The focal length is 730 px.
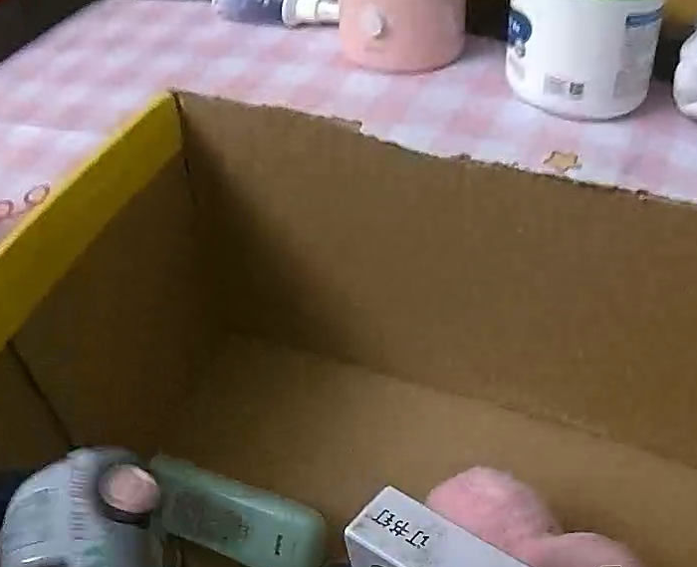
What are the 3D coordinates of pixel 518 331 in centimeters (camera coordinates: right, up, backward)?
(5.8, -1.6, -25.0)

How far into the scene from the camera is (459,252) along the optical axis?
0.784ft

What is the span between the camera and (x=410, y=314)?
26.9 centimetres

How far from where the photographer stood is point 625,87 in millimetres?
417

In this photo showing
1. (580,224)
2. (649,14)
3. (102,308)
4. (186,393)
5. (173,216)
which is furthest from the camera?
(649,14)

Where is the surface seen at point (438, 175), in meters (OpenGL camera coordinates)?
(0.026, 0.033, -0.223)

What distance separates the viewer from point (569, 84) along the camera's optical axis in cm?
41.8

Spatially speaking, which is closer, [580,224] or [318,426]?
[580,224]

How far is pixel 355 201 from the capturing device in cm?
24.4

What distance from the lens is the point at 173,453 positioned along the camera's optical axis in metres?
0.284

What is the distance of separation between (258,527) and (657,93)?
38.2 cm

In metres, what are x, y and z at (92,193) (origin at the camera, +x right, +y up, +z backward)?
(-0.081, 0.030, -0.226)

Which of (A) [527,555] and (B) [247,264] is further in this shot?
(B) [247,264]

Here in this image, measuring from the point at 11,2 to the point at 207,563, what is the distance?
1.817 ft

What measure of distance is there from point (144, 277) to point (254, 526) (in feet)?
0.313

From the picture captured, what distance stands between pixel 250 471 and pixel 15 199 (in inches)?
10.36

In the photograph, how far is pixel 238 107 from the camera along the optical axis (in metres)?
0.240

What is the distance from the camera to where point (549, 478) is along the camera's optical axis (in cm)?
26.1

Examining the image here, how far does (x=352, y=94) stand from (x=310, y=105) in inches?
1.15

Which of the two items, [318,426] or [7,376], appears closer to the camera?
[7,376]

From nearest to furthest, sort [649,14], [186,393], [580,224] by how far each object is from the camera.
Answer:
1. [580,224]
2. [186,393]
3. [649,14]

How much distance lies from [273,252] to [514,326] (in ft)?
0.304

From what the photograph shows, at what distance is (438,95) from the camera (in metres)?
0.464
